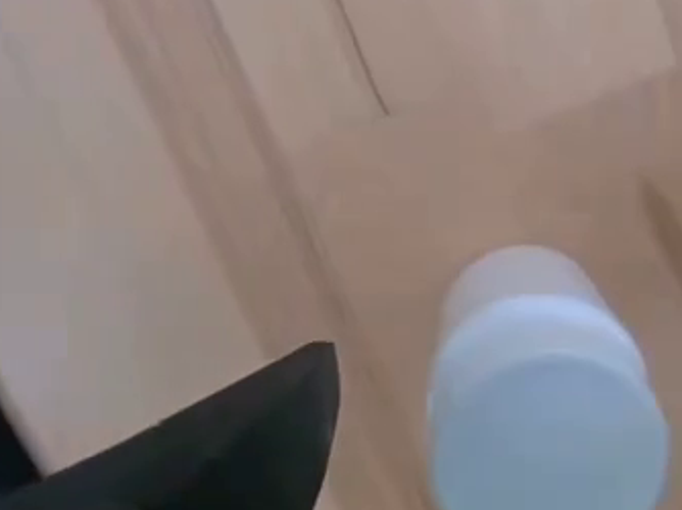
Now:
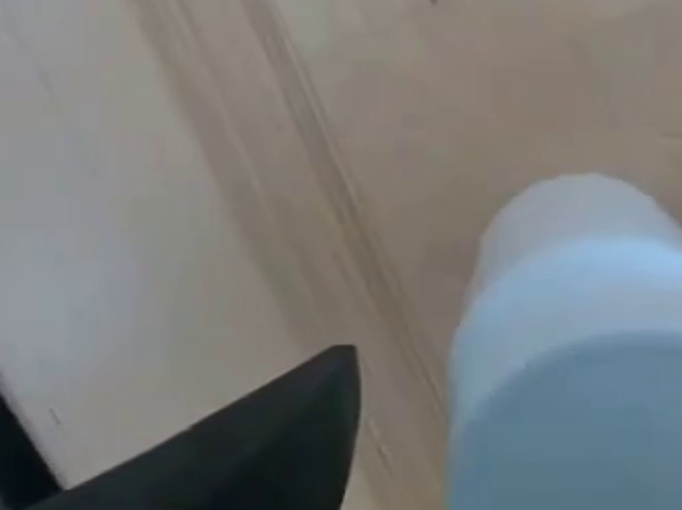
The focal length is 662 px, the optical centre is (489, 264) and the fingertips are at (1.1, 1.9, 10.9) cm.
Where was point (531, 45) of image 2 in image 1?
[463, 146]
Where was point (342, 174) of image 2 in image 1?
[313, 241]
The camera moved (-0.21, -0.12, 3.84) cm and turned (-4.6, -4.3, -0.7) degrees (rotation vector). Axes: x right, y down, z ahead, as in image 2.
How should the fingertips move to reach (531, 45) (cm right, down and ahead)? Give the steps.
In image 1: (463, 146)
Lens distortion: small
With the camera's turn undone = (463, 146) rotated by (4.6, 4.3, 0.7) degrees = (515, 90)
Parallax in y = 90 - 45 = 45 px
Pixels from centre = 90 - 264 = -174 px
Depth = (focal length * move down - pixels from centre * move ahead) / parallax = (662 * (-0.12) - (-174) * 3.84) / 45 = (-79.44 - (-668.16)) / 45 = 588.72 / 45 = 13.1 cm
Right of the camera = (x - centre x) * depth / focal length = (531 - 489) * 13.1 / 662 = 0.8 cm
Down from the camera = (y - centre y) * depth / focal length = (45 - 264) * 13.1 / 662 = -4.3 cm
Offset = (right, down, depth) - fingertips = (0.8, -4.3, 13.1) - (1.1, 1.9, 10.9) = (-0.3, -6.2, 2.2) cm
Between the fingers? no
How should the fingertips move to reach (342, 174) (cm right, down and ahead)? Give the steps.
In image 1: (313, 241)
Lens distortion: small
With the camera's turn undone = (313, 241) rotated by (4.6, 4.3, 0.7) degrees = (365, 187)
Parallax in x = 365 - 342 = 23 px
Pixels from centre = 365 - 489 = -124 px
Depth = (focal length * move right - pixels from centre * move ahead) / parallax = (662 * (-0.21) - (-124) * 3.84) / 23 = (-139.02 - (-476.16)) / 23 = 337.14 / 23 = 14.7 cm
Right of the camera = (x - centre x) * depth / focal length = (342 - 489) * 14.7 / 662 = -3.3 cm
Down from the camera = (y - centre y) * depth / focal length = (174 - 264) * 14.7 / 662 = -2.0 cm
Offset = (right, down, depth) - fingertips = (-3.3, -2.0, 14.7) - (1.1, 1.9, 10.9) = (-4.4, -3.9, 3.8) cm
Between the fingers? no
